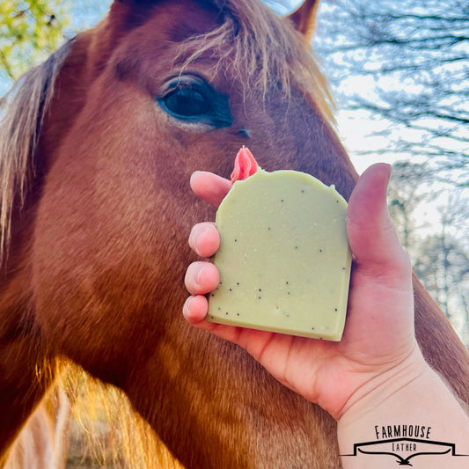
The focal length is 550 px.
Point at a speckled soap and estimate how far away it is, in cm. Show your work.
Pixel: (282, 256)
Endpoints: (275, 172), (289, 333)
Span in pixels = √((289 - 275)² + (333 - 172)²) = 162 px
Actual span ≈ 7.6 cm
Distance = focal length × actual span / span in pixels = 550 × 7.6 / 162 = 25.8 cm
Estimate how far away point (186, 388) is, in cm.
30.0
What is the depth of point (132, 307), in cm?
31.5
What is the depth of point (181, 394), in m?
0.304
